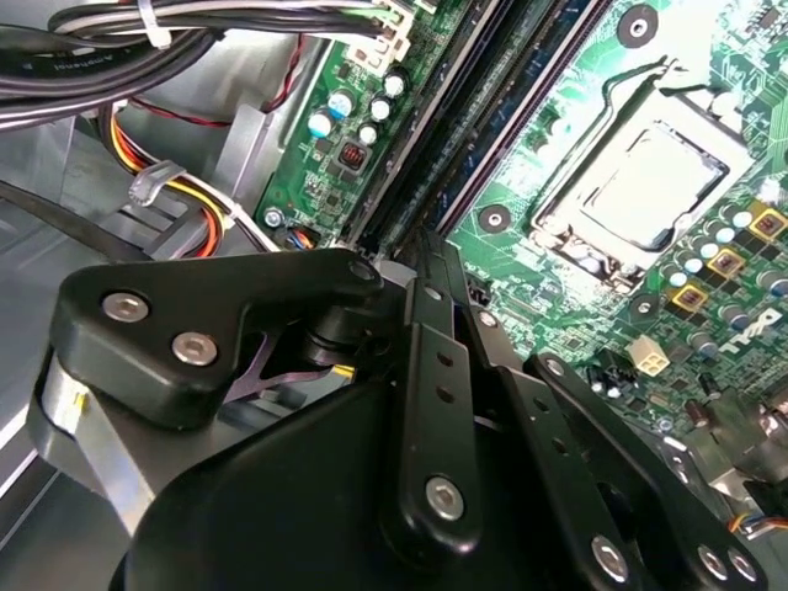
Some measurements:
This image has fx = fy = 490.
Query: If only the right half of the picture were kept, would the part of the green glossy motherboard near (720,49) be cropped out?
Result: No
Query: Trimming one side off the image so that the green glossy motherboard near (720,49) stays in, which side goes, the left or right?
Result: Left
Query: Would it be wrong to say the processor socket is in the right half of the picture?
Result: No
